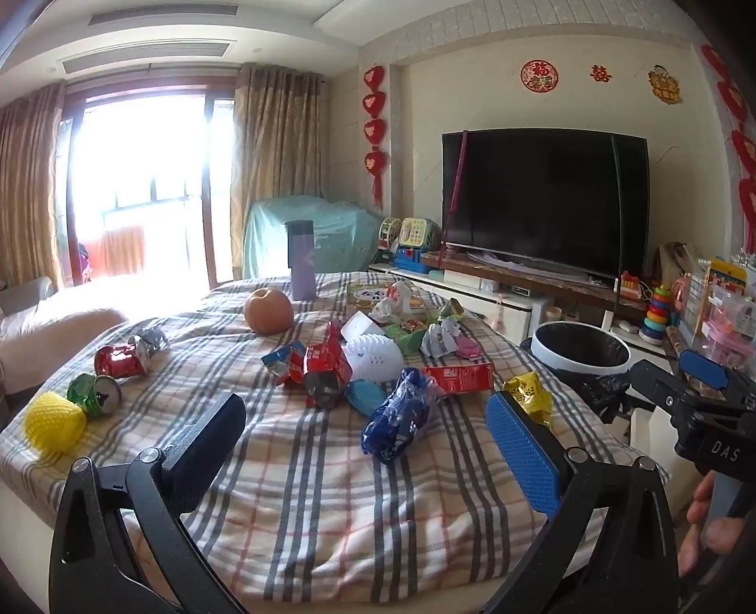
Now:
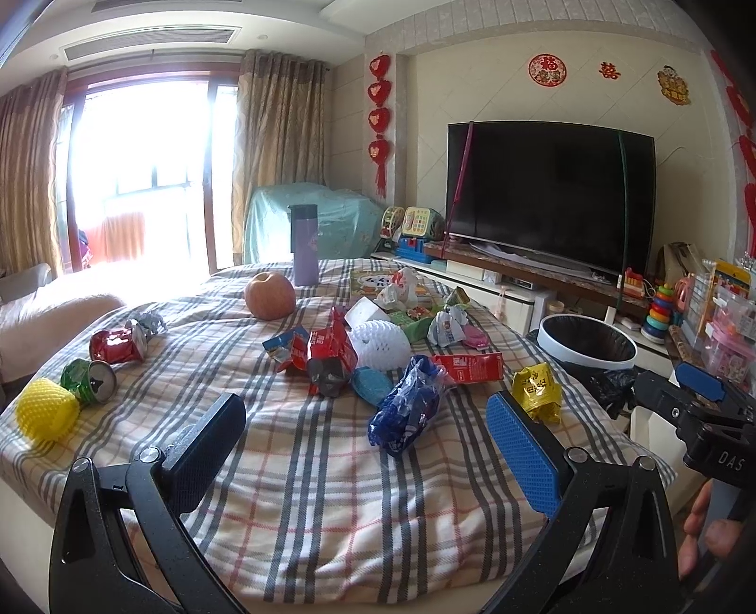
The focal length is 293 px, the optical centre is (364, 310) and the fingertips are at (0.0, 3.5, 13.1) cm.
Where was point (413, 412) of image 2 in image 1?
[403, 422]
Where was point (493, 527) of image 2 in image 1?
[480, 530]
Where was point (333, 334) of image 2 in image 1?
[328, 349]
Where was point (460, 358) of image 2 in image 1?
[451, 369]
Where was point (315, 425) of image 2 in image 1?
[312, 435]
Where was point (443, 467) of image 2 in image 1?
[433, 474]
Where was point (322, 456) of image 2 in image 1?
[318, 465]
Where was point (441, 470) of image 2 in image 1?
[431, 476]
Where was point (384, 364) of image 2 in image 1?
[378, 376]
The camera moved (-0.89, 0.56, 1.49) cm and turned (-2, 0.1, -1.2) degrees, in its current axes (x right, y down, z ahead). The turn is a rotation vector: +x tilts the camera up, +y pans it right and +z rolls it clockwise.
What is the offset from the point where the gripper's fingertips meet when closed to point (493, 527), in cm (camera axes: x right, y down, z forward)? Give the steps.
In image 1: (480, 530)
Lens distortion: too large to triangulate
Depth ≈ 15.4 cm
Right of the camera ≈ 9.4 cm
Down from the camera ≈ 15.9 cm
From the fingertips = (right, down, depth) − fingertips = (9.4, 15.9, 15.4) − (0.0, 3.5, 13.1) = (9.4, 12.4, 2.3) cm
Between the fingers? no
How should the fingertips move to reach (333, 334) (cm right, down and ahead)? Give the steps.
In image 1: (328, 349)
Lens distortion: small
Without the rotation = (328, 349) rotated by (2, -0.1, 1.2) degrees = (327, 338)
Shift in x = 327 − 333 = -6 px, too small to triangulate
Depth ≈ 32.6 cm
Right of the camera = (x − centre x) × depth ÷ focal length = (333 − 364) × 32.6 ÷ 293 = -3.4 cm
Down from the camera = (y − centre y) × depth ÷ focal length = (334 − 310) × 32.6 ÷ 293 = 2.7 cm
From the fingertips = (right, down, depth) − fingertips = (-3.4, 2.7, 32.6) − (0.0, 3.5, 13.1) = (-3.4, -0.8, 19.5) cm
Between the fingers? no
